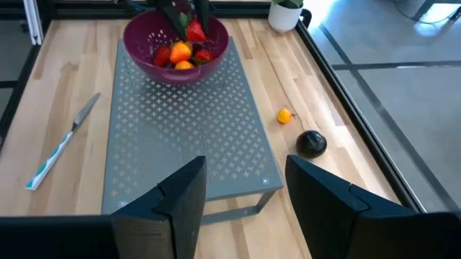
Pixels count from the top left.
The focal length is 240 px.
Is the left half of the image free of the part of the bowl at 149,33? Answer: no
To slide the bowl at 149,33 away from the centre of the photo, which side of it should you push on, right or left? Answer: right
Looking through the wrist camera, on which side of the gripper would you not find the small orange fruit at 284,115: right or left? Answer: left
